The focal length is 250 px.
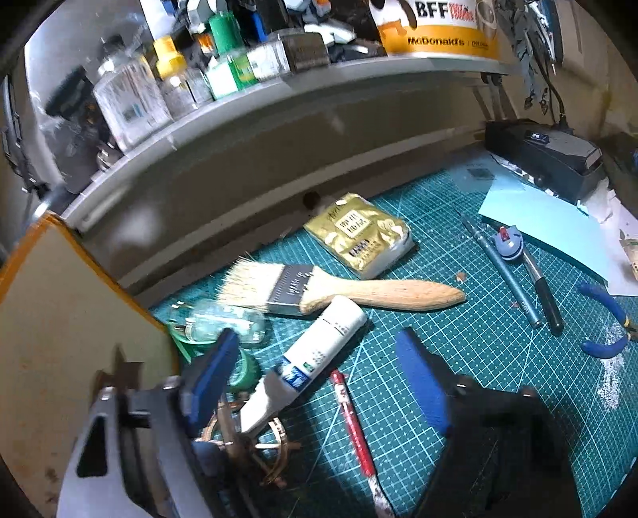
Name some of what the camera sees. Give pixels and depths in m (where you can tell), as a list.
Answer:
- white tube (319, 351): 0.135 m
- shelf (279, 92): 0.138 m
- wooden paintbrush (359, 291): 0.163 m
- gold packet (359, 235): 0.183 m
- clear green bottle (215, 323)
- orange-edged box (60, 339)

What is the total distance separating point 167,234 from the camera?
0.245 meters

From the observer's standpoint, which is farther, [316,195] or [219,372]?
[316,195]

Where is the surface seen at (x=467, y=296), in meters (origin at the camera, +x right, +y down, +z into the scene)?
(0.106, 0.021, 0.152)

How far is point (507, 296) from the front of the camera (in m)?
0.140

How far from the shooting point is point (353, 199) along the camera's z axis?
21.2 cm

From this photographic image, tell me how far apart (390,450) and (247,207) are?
256 mm

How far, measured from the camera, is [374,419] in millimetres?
119

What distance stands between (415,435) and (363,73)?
0.249 m

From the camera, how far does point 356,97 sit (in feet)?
0.741

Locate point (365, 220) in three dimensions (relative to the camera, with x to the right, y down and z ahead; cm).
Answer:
(3.7, -3.7, 18.9)

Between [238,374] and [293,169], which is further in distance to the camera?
[293,169]

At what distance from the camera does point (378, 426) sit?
0.115 m

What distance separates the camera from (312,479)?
3.98 inches

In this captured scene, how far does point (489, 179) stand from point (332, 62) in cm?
21.3

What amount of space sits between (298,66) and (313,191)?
0.153m

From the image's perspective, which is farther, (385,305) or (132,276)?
(132,276)

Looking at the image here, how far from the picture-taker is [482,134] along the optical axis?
0.961 feet
